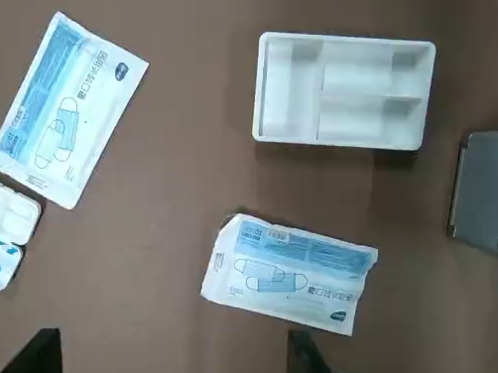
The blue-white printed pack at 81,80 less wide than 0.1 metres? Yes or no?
no
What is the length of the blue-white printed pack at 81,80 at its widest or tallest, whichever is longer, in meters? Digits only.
0.241
